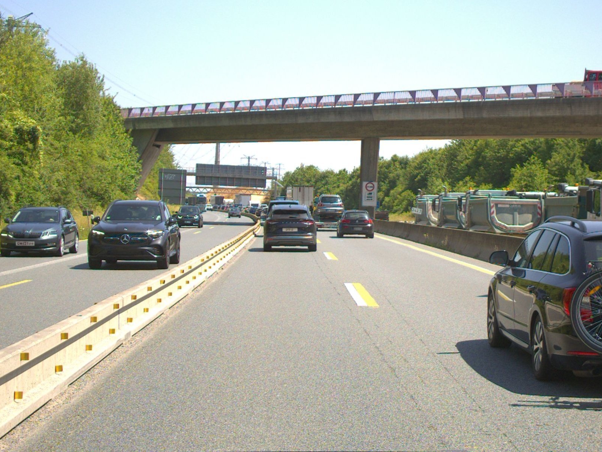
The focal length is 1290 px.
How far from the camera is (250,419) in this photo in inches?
364

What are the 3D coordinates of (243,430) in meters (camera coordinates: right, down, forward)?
(-0.39, 1.38, 8.78)

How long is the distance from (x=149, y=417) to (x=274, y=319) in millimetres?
8031

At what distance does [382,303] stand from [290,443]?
12075 millimetres

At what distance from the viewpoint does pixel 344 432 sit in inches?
344

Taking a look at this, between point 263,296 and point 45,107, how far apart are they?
2039 inches

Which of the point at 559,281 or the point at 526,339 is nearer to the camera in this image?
the point at 559,281

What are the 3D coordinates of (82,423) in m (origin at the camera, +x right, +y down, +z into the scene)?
(-1.51, 1.36, 8.98)

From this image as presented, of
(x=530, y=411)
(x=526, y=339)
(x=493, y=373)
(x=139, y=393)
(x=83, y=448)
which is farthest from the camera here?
(x=526, y=339)

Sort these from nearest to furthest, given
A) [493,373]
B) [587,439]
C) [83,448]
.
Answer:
[83,448] → [587,439] → [493,373]

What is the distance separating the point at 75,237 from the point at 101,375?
89.5 ft

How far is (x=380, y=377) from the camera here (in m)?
11.5

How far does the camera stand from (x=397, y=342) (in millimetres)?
14624

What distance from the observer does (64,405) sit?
31.9 ft

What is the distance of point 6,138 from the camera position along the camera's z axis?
54.2m

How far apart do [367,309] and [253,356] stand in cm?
627

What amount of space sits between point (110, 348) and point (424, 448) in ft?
16.3

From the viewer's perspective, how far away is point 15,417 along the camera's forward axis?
849 centimetres

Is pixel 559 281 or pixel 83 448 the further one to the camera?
pixel 559 281

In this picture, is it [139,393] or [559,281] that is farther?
[559,281]

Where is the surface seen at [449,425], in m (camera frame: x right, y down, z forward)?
(1.05, 1.39, 9.07)

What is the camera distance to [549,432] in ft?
29.0

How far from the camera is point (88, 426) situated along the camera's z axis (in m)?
8.99
